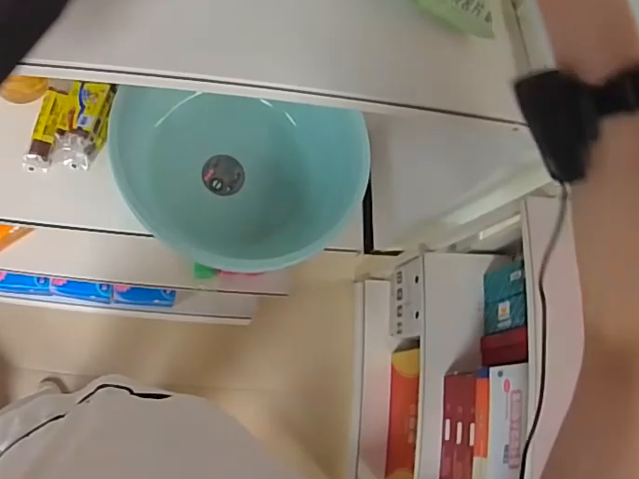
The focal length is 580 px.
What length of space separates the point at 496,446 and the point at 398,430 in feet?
1.58

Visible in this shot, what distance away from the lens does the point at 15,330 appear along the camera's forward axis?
1.36 m

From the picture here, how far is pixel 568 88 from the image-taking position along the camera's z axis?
0.33m

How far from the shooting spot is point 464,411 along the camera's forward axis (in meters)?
1.19

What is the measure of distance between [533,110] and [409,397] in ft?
4.11

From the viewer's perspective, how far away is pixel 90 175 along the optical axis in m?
0.73

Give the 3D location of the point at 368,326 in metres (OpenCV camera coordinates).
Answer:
(0.145, 0.246, 1.623)

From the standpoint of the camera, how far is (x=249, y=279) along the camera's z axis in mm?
1168

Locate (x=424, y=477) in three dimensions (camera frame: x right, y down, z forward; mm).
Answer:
(266, 532, 1214)

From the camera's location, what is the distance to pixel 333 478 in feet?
5.16

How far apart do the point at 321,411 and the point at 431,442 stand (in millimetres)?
392

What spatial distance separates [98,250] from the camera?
1091 millimetres

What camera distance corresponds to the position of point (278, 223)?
80.8cm

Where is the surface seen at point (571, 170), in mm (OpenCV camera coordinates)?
(160, -36, 332)

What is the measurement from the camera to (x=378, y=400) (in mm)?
1580
